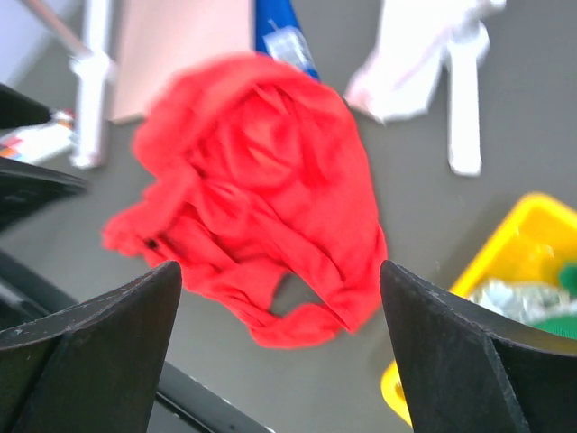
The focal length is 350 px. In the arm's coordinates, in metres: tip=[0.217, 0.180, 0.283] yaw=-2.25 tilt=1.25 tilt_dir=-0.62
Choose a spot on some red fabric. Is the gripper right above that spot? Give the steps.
Red fabric: at (261, 196)
Where the gripper would land: (324, 321)
Gap right in the picture ≈ -0.068 m
Gap up in the picture ≈ 0.144 m
Picture right, in the arm's axes = (cos(yaw), sin(yaw)) = (cos(-2.25), sin(-2.25)) = (-0.628, -0.778)
Picture up, in the arm's axes = (-sin(yaw), cos(yaw)) = (0.778, -0.628)
Move = gap right · picture right + gap up · picture up = -0.068 · (-0.628, -0.778) + 0.144 · (0.778, -0.628) = (0.155, -0.038) m
Target = tip + move = (0.217, 0.180) + (0.155, -0.038) = (0.372, 0.142) m
Distance to move = √(0.155² + (-0.038)²) = 0.160 m
Lined up (within 0.02 m)? 0.160 ≥ 0.02, so no
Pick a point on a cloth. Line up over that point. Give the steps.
Cloth: at (393, 86)
Where the gripper would land: (324, 321)
Gap right in the picture ≈ 0.092 m
Gap up in the picture ≈ 0.246 m
Picture right, in the arm's axes = (cos(yaw), sin(yaw)) = (cos(-2.25), sin(-2.25)) = (-0.628, -0.778)
Picture up, in the arm's axes = (-sin(yaw), cos(yaw)) = (0.778, -0.628)
Move = gap right · picture right + gap up · picture up = 0.092 · (-0.628, -0.778) + 0.246 · (0.778, -0.628) = (0.134, -0.226) m
Target = tip + move = (0.217, 0.180) + (0.134, -0.226) = (0.351, -0.046) m
Distance to move = √(0.134² + (-0.226)²) = 0.263 m
Lined up before moving (within 0.02 m)? 0.263 ≥ 0.02, so no
